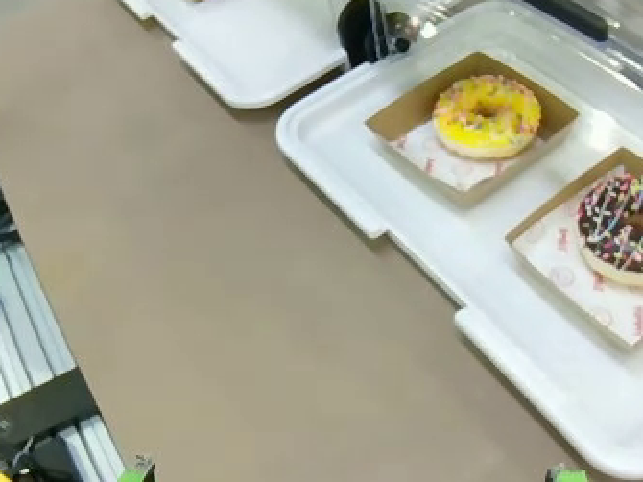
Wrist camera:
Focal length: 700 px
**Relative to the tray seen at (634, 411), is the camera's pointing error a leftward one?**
Yes.

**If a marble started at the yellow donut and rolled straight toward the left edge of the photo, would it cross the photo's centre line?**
Yes.

